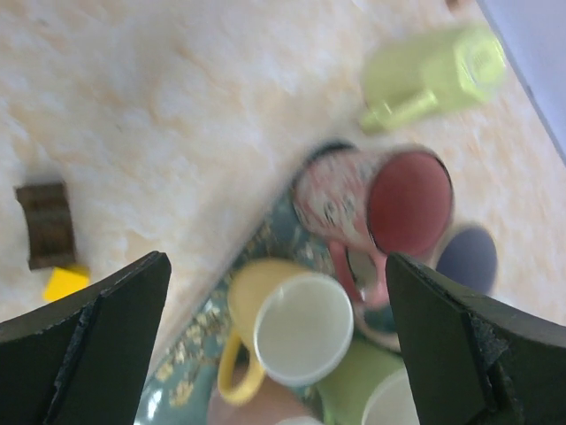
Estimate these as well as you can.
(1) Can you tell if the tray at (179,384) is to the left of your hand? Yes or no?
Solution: Yes.
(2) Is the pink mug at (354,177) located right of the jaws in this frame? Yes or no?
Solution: Yes.
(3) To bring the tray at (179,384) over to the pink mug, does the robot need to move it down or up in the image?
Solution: Up.
